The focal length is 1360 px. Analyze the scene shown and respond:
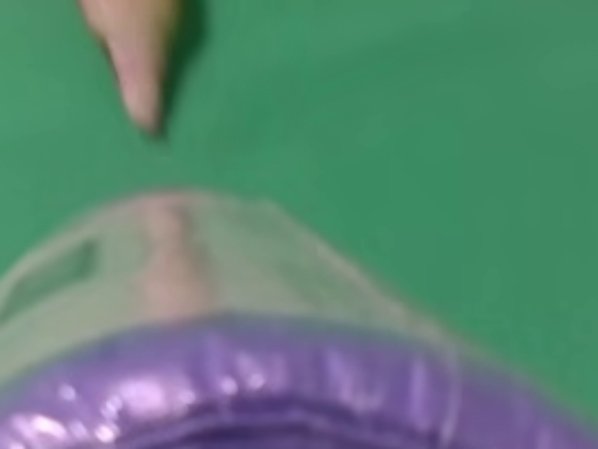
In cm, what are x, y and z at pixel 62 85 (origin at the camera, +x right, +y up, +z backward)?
(-6.1, 3.6, -34.7)

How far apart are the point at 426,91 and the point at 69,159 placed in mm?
92

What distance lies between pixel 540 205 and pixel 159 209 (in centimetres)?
9.3

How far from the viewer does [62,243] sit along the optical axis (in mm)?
323

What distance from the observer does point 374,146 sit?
0.346 m

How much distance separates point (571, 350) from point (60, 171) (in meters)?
0.131

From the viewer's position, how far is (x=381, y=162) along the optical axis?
0.344 meters

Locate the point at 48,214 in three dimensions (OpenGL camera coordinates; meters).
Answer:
(-0.062, 0.003, -0.334)

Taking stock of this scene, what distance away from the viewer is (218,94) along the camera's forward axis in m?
0.349

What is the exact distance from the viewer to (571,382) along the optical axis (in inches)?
12.84

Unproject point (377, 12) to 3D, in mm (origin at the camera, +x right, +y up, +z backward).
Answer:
(20, 55, -359)

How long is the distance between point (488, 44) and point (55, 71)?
4.37 inches

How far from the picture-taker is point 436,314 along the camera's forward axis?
329 millimetres

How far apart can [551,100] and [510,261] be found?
0.045m

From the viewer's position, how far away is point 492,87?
0.353 metres

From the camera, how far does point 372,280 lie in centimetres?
32.7

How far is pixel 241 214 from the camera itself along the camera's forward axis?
0.333 meters

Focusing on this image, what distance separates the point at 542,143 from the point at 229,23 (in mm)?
85
